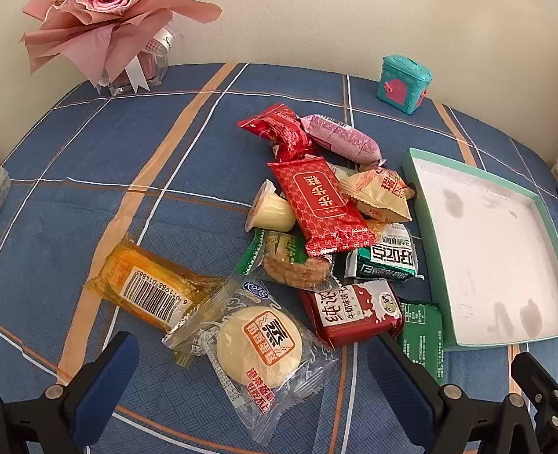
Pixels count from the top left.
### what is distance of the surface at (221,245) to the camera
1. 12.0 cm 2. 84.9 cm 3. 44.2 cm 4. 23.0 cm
4

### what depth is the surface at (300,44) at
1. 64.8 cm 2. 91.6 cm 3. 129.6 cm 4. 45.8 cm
4

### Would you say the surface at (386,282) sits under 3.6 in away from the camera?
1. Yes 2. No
2

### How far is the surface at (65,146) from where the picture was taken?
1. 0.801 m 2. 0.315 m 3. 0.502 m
2

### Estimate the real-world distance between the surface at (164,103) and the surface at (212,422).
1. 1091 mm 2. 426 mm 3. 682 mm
2

